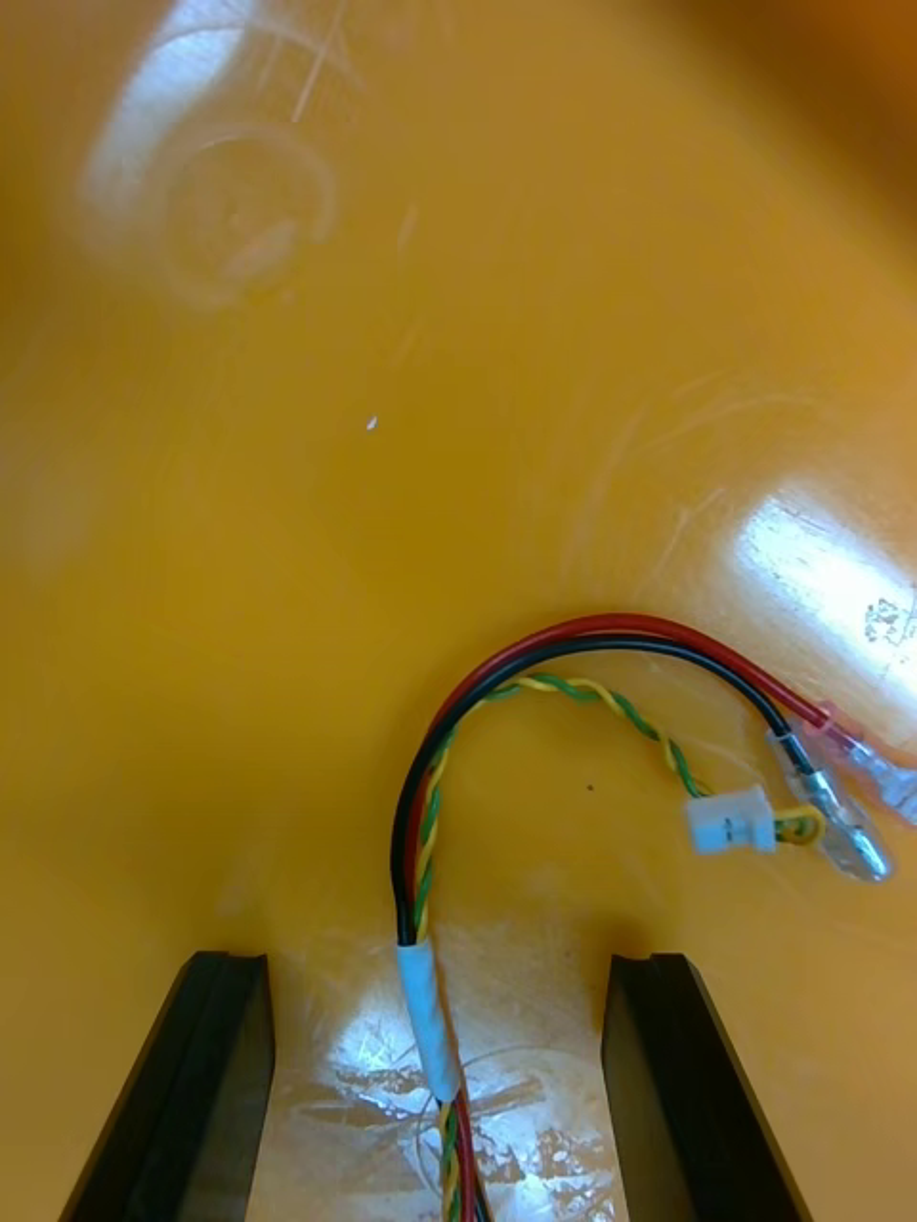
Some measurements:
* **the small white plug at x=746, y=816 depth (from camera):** 9.7 centimeters
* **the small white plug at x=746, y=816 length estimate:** 1.1 centimeters
